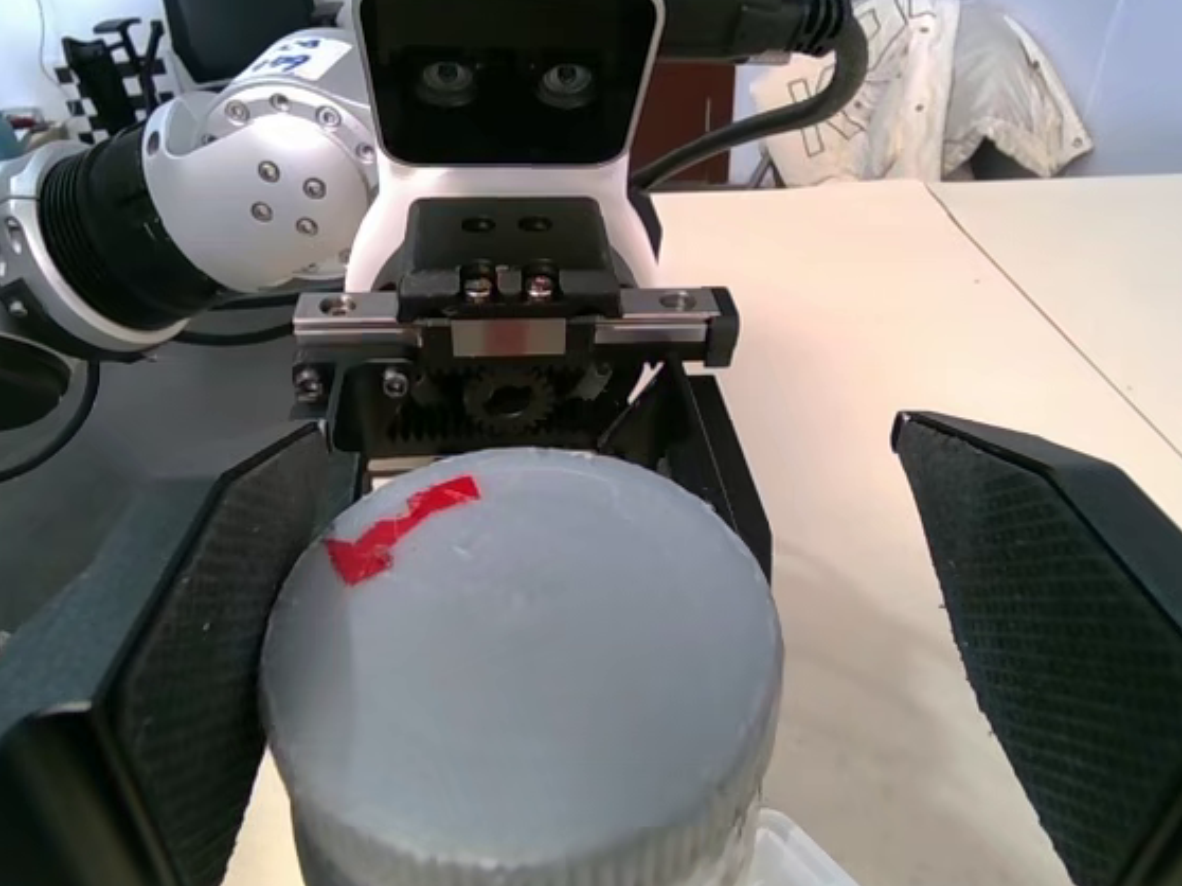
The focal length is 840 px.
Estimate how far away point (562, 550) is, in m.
0.081
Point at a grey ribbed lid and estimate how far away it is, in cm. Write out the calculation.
Position in the image: (517, 694)
Opposite edges: (261, 671), (780, 671)
Size in the image = 780 - 261 = 519 px
Physical size ≈ 4.5 cm
Distance = focal length * physical size / size in the image = 840 * 4.5 / 519 = 7.3 cm
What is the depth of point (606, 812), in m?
0.062
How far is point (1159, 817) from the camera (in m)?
0.060
